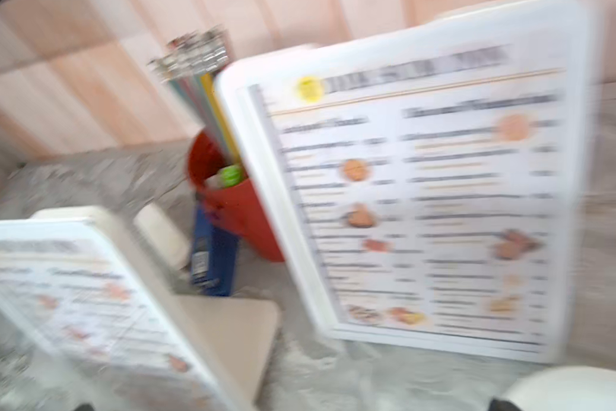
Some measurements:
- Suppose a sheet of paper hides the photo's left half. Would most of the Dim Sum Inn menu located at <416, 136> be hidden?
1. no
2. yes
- 1.
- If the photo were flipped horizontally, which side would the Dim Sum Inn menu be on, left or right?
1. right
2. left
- 2.
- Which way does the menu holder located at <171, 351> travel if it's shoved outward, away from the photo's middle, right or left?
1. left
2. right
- 1.
